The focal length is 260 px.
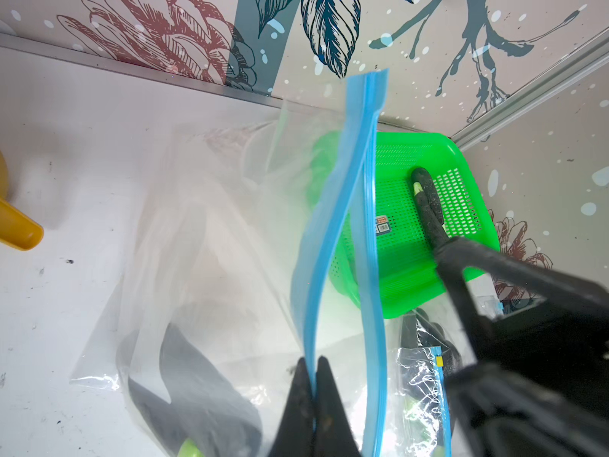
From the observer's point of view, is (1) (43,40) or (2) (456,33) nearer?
(1) (43,40)

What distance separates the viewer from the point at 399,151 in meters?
0.48

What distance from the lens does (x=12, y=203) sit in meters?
0.29

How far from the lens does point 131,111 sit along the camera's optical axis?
368mm

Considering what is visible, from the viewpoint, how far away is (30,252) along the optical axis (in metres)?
0.28

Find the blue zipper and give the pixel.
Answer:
[338, 198]

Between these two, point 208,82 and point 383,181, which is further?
point 383,181

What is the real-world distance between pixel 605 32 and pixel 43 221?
3.077ft

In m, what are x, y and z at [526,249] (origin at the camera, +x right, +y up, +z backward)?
(0.526, -0.046, -0.593)

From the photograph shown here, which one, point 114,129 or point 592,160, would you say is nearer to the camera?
point 114,129

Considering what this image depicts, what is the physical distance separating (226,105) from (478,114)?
0.64m

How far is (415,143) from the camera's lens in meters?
0.47

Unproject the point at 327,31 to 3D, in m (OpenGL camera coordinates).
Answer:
(0.038, 0.304, -0.415)

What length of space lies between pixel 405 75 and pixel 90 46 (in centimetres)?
54.5

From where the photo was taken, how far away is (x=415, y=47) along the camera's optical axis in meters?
0.46

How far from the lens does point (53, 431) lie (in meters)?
0.25

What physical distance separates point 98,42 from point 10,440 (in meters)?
0.46

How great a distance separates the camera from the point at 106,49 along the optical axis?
1.269 ft
